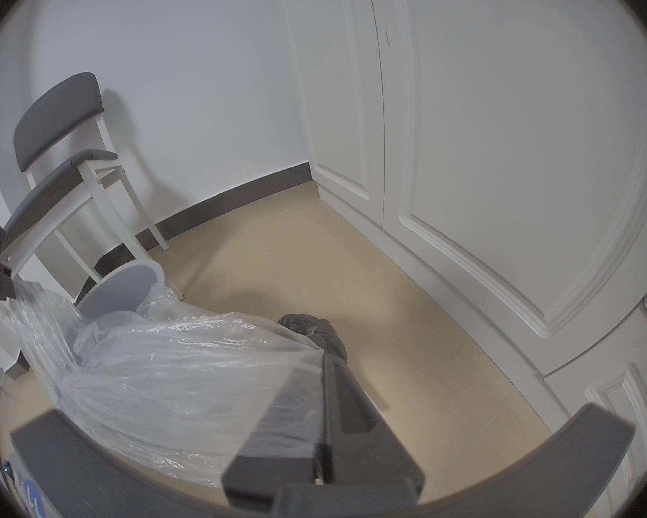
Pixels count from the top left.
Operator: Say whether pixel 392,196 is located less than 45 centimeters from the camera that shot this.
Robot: yep
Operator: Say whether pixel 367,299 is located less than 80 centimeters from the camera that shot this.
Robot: yep
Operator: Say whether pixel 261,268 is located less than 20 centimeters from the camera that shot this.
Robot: nope
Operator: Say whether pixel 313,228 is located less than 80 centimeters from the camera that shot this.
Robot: yep
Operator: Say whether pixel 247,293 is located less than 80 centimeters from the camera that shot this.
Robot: yep
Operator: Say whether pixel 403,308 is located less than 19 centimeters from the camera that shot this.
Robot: nope
